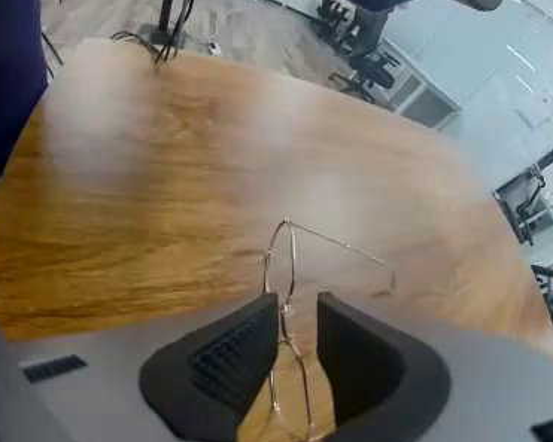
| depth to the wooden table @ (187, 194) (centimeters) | 17.3 |
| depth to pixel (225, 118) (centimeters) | 22.4 |
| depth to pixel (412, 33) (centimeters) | 243.1 |
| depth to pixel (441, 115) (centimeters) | 233.2 |
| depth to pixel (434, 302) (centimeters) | 22.5 |
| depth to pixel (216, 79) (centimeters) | 24.7 |
